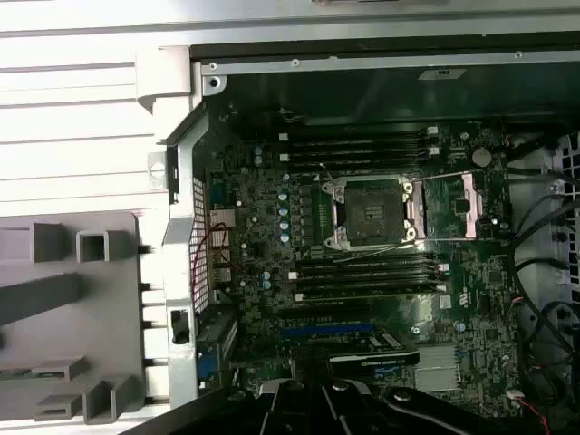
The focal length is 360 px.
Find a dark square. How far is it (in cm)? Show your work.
Location: (373, 203)
Edges: (373, 181), (375, 244)
Apparent size = √((375 − 373)² + (244 − 181)²) = 63 px
Real size ≈ 6.3 cm
Distance from the camera = focal length × real size / apparent size = 360 × 6.3 / 63 = 36.0 cm
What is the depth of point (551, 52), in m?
0.219
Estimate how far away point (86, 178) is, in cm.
38.0
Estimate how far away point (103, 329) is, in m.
0.371
